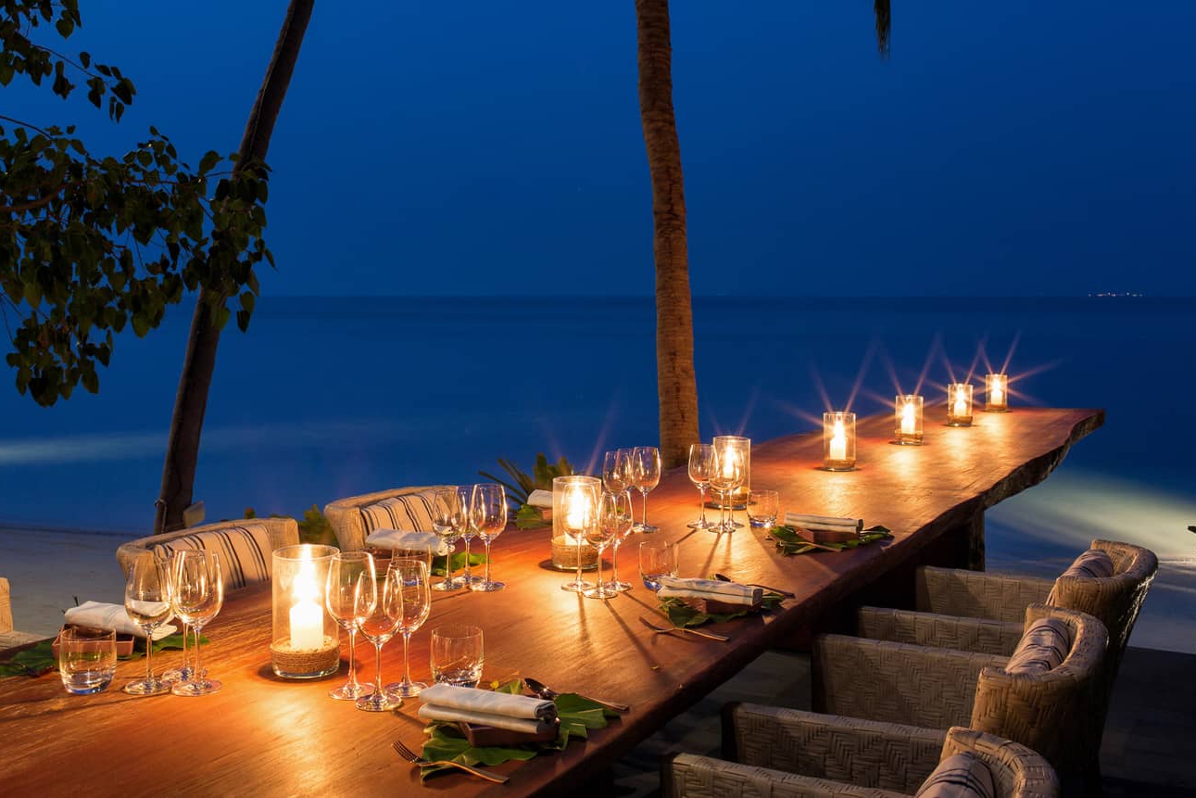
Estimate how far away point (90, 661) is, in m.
2.033
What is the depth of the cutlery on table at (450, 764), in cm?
172.5
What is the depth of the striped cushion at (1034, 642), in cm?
222.9
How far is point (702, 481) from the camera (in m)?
3.412
